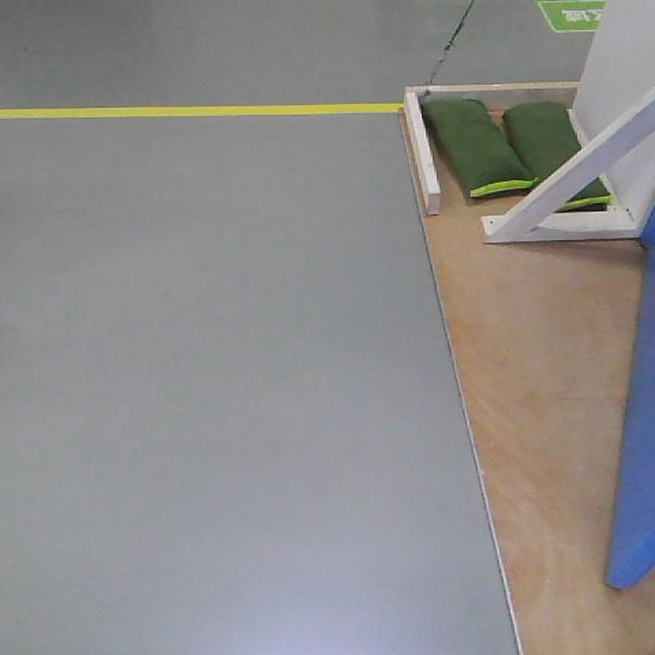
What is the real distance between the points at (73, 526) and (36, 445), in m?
0.229
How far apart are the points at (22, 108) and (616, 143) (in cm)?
193.5
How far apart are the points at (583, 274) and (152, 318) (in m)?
1.125
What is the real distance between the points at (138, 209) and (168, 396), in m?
0.714
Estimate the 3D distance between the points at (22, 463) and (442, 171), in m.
1.389
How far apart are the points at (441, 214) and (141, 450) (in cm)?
104.1
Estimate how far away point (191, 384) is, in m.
1.568
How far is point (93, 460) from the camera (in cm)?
144.8
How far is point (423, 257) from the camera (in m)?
1.813
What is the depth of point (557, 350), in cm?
160.0
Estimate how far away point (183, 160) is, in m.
2.078
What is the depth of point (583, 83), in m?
2.120
